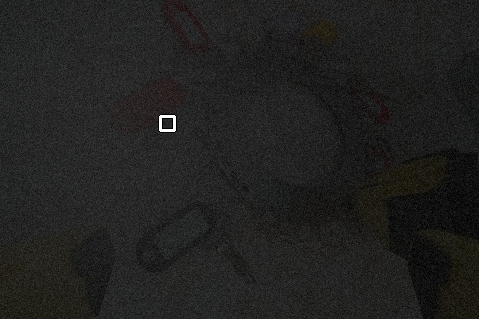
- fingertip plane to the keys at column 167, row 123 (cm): 12
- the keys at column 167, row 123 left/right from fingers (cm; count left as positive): 6
